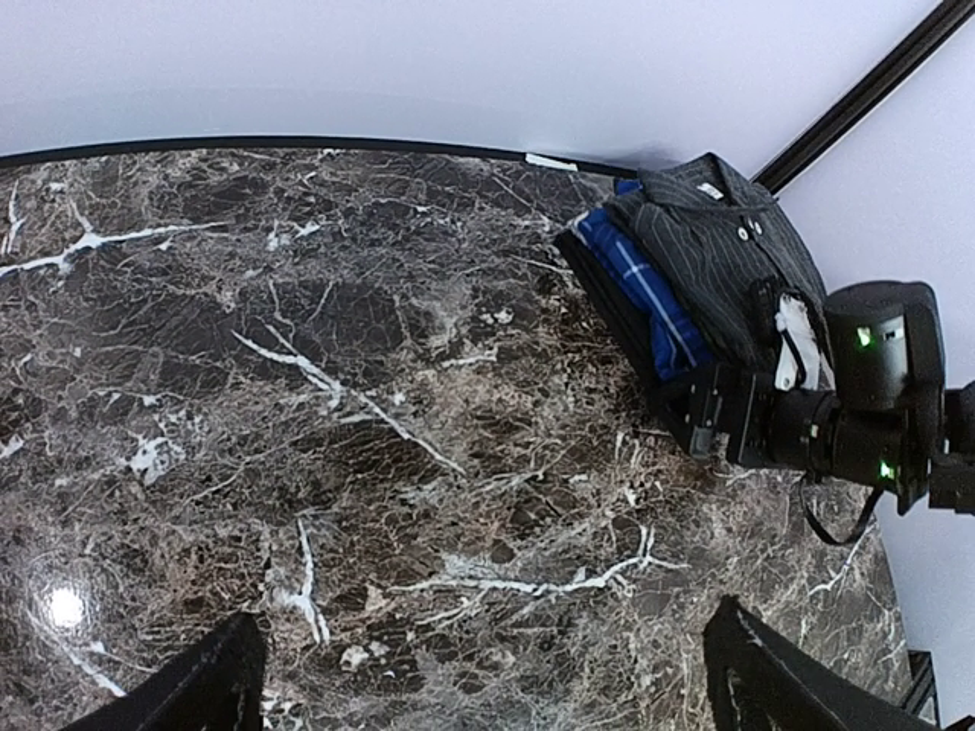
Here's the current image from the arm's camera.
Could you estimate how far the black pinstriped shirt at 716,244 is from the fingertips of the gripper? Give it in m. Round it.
0.39 metres
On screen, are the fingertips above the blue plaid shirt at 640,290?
no
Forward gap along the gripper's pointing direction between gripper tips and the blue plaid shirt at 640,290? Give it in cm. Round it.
31 centimetres
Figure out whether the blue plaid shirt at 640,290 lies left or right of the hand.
right
